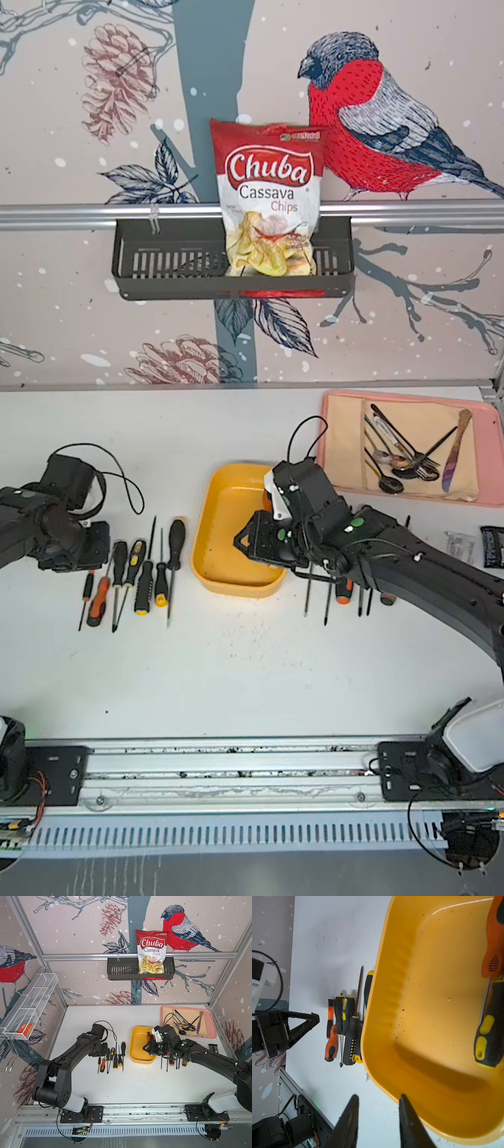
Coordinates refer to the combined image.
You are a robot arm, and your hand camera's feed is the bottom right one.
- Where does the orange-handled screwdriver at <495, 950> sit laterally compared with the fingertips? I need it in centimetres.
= right: 12.0
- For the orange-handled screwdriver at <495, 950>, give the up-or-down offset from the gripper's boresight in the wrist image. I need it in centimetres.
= up: 8.3
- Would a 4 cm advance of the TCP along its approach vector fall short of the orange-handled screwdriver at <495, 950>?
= yes
